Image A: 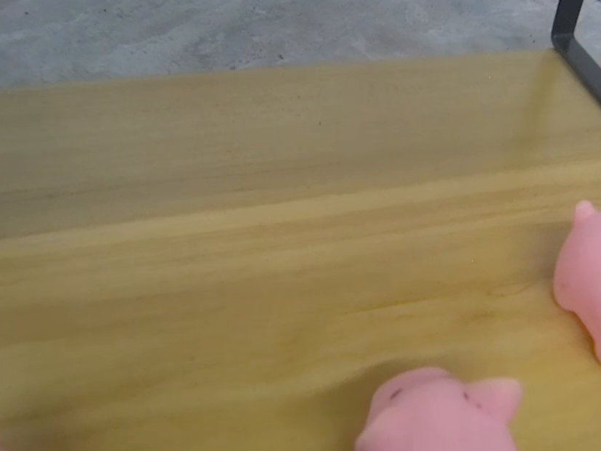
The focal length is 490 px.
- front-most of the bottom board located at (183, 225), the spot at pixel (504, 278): The spot at pixel (504, 278)
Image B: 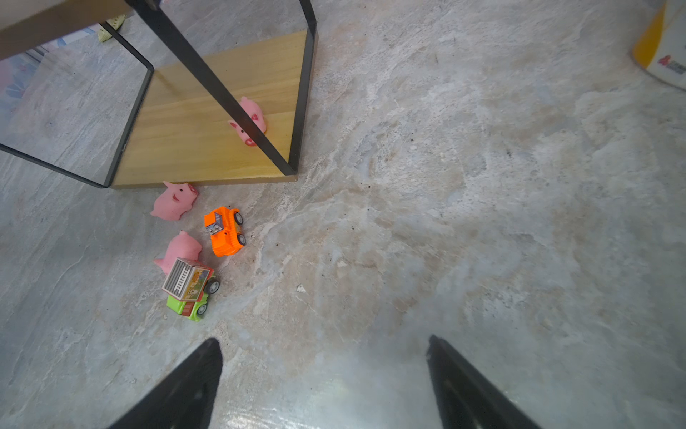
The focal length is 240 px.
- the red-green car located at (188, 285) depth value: 21.3cm
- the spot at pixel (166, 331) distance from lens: 24.5cm
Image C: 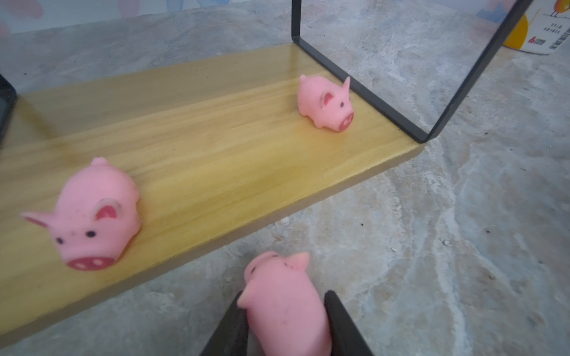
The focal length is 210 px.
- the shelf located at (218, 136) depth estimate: 15.9cm
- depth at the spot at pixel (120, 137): 15.5cm
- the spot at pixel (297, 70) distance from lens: 22.5cm
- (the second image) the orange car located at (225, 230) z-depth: 23.5cm
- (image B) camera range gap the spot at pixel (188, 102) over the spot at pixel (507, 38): 10.5cm
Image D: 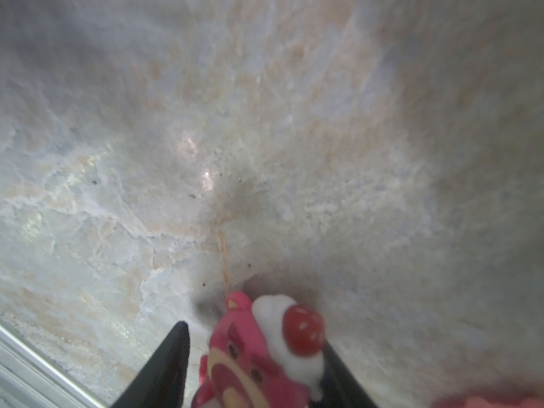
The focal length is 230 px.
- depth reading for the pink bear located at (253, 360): 6.7cm
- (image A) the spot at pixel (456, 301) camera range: 13.3cm
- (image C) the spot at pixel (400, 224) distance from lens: 13.2cm
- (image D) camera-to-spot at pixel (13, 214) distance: 8.3cm
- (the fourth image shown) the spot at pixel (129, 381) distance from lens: 13.0cm
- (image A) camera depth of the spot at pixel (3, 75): 24.3cm
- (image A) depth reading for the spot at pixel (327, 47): 24.7cm
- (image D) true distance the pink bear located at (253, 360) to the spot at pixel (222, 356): 1.2cm
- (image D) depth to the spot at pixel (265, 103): 6.2cm
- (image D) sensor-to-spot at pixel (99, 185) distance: 7.5cm
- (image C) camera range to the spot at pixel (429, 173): 15.8cm
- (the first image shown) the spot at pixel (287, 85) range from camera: 20.7cm
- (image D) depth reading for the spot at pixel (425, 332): 9.3cm
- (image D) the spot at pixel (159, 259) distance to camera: 8.8cm
